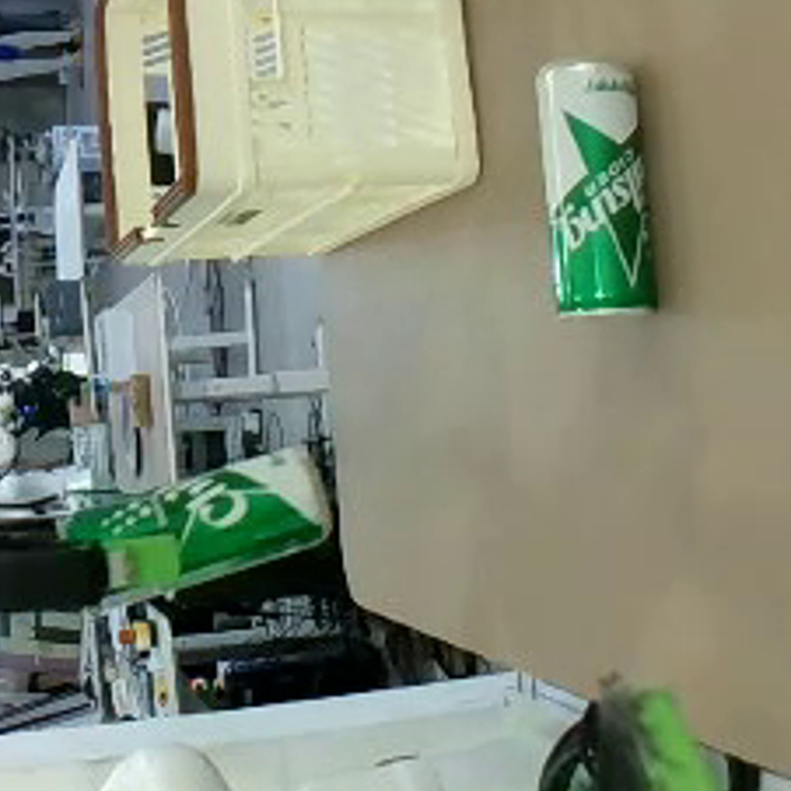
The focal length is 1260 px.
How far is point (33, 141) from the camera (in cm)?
530.1
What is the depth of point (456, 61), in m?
0.834
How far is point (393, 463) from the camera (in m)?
1.042
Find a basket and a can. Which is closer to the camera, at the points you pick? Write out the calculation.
Basket: pixel (274, 22), depth ≈ 79.2 cm
Can: pixel (586, 99), depth ≈ 61.7 cm
Compare the depths: 61.7 < 79.2
Closer to the camera: can
